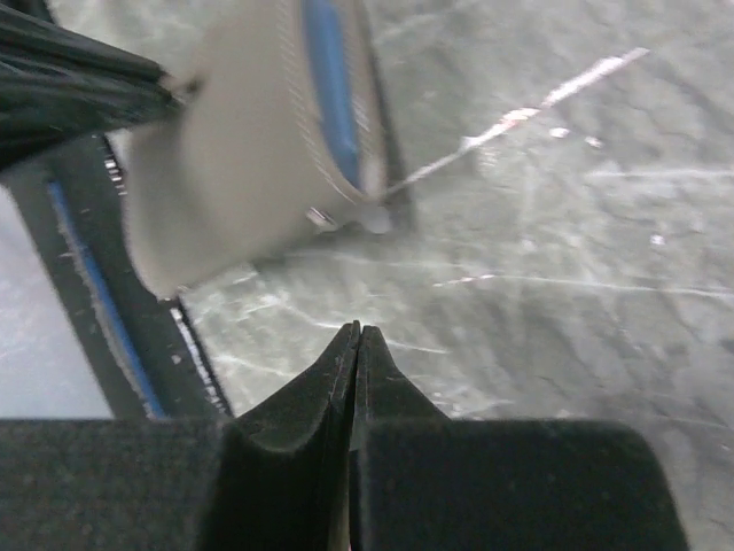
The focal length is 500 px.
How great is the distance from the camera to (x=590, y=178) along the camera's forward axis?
125 mm

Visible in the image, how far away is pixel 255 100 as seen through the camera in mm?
139

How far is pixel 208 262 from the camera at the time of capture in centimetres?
16.1

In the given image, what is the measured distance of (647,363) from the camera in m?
0.129

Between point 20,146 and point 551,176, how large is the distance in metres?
0.150

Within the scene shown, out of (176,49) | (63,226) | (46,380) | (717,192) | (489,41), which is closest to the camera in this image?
(717,192)

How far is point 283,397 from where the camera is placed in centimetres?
9.0

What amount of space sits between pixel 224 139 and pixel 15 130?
55 millimetres

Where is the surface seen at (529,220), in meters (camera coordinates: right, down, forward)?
(0.045, -0.015, 0.137)

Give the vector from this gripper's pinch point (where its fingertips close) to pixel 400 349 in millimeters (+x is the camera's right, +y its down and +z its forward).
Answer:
(14, 8, 27)

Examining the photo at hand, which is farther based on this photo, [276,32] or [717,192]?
[276,32]

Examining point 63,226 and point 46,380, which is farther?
point 46,380

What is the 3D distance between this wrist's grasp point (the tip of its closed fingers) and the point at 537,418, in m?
0.061

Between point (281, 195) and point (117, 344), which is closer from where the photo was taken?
point (281, 195)

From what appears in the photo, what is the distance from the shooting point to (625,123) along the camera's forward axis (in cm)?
11.7

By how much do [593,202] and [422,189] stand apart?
0.050 meters

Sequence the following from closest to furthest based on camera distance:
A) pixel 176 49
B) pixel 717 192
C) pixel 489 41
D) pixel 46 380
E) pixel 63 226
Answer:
pixel 717 192 < pixel 489 41 < pixel 176 49 < pixel 63 226 < pixel 46 380

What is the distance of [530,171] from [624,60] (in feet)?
0.110

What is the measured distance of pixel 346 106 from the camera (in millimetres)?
132

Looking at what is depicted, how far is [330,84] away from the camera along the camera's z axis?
131mm

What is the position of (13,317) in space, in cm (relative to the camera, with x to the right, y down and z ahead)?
(-27.4, 3.2, 38.9)

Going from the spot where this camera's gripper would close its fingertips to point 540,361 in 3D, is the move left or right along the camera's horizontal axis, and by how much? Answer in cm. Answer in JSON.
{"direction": "right", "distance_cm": 5.4}

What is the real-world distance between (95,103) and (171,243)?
4.8 centimetres

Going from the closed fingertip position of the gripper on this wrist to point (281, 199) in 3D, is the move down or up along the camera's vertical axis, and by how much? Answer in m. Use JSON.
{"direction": "up", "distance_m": 0.040}

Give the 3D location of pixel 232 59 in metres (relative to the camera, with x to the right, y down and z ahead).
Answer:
(-0.039, -0.062, 0.143)

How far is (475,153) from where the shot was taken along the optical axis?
141 millimetres

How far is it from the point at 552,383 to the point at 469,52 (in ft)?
0.320
